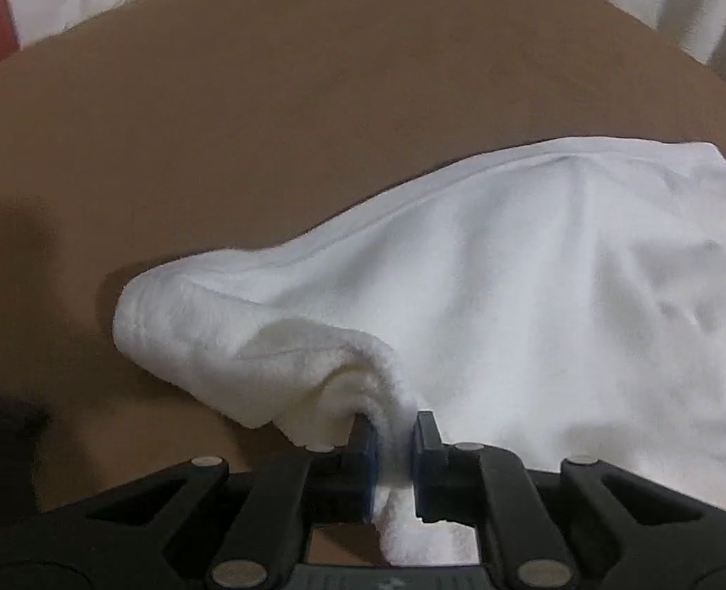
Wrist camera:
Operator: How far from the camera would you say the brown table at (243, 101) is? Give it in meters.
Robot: 0.348
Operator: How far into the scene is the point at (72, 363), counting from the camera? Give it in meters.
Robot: 0.228
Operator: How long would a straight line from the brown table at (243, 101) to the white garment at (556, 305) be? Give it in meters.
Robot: 0.251
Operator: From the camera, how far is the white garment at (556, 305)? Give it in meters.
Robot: 0.250
